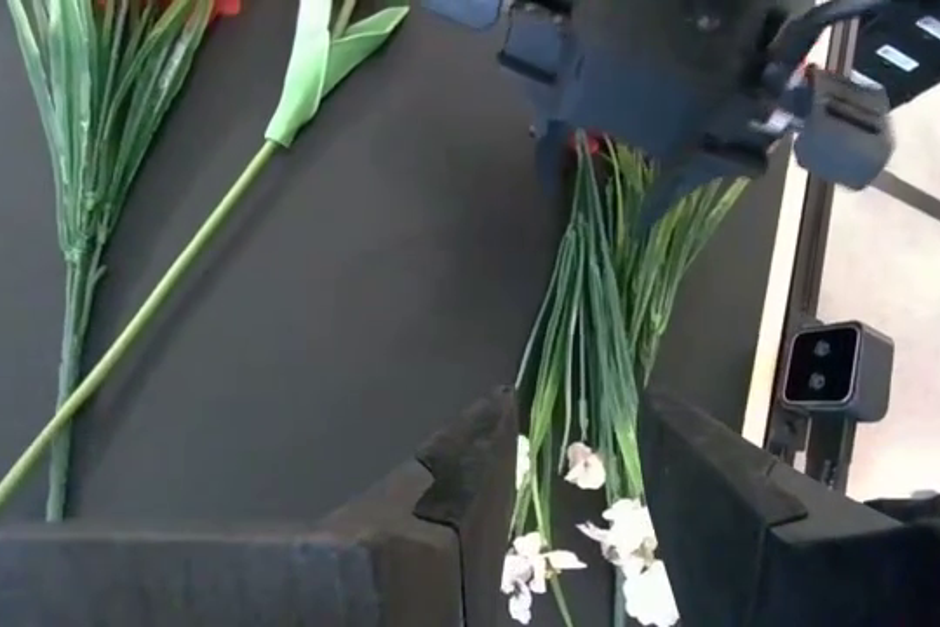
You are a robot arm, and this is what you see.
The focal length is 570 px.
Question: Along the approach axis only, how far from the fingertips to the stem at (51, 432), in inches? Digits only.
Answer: 3.4

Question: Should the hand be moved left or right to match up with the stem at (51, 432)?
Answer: left

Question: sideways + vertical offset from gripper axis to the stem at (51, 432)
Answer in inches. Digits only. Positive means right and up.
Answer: -7.6, -2.3

